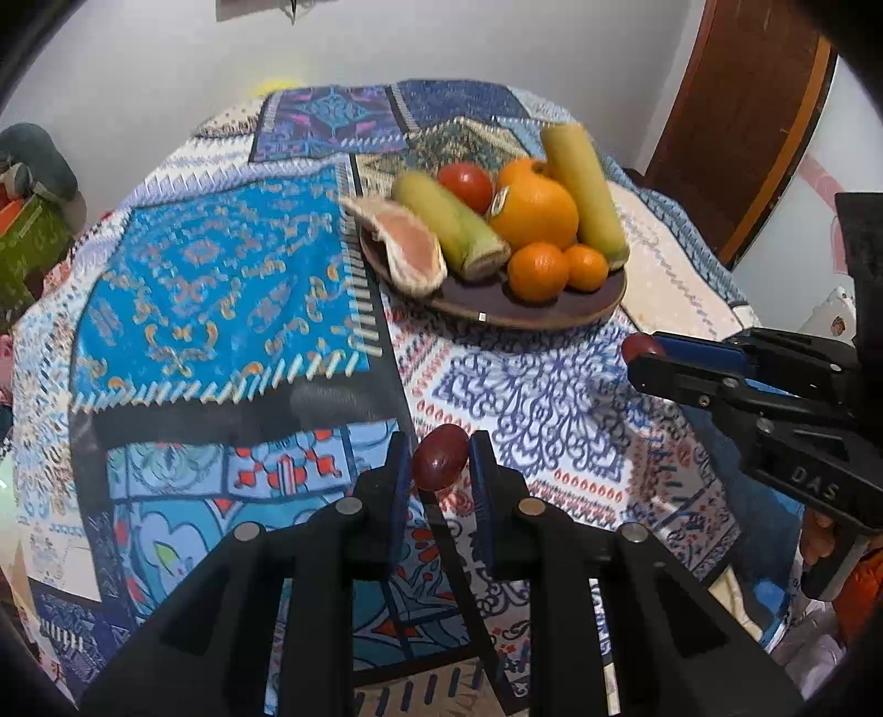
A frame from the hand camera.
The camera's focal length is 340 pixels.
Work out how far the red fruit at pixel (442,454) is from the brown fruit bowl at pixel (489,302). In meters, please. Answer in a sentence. In the real scene, the red fruit at pixel (442,454) and the brown fruit bowl at pixel (489,302) are separated by 0.11 m, point to point.
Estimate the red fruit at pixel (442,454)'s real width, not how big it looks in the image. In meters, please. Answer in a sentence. The width across the red fruit at pixel (442,454) works out to 0.02 m.
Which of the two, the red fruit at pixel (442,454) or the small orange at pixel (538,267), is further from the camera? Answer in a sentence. Comparing the red fruit at pixel (442,454) with the small orange at pixel (538,267), the object at greater depth is the small orange.
